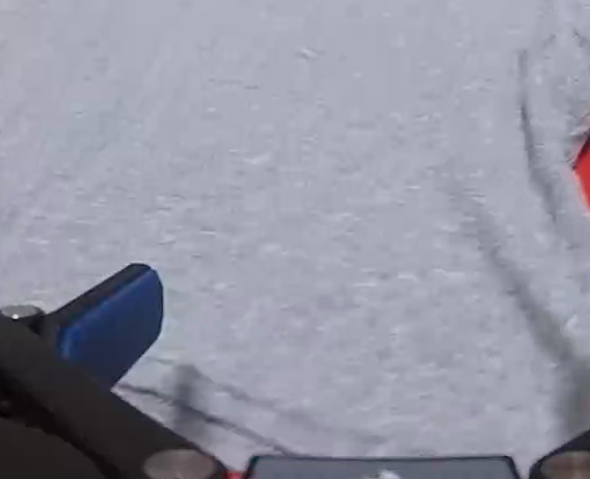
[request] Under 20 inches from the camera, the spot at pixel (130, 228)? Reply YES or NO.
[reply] YES
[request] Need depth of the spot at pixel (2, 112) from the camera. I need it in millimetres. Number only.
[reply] 269
